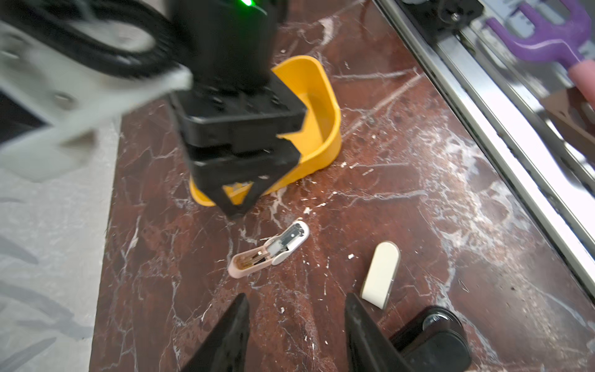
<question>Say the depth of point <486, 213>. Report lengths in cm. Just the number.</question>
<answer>22</answer>
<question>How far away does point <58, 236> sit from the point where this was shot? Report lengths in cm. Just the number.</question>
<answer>44</answer>
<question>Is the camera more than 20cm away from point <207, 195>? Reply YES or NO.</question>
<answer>NO</answer>
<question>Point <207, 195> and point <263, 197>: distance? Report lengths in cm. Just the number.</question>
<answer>22</answer>
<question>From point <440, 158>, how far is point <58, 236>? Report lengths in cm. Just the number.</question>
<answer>71</answer>
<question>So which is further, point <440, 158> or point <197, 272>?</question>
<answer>point <197, 272></answer>
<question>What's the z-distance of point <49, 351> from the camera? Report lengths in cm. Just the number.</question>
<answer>38</answer>
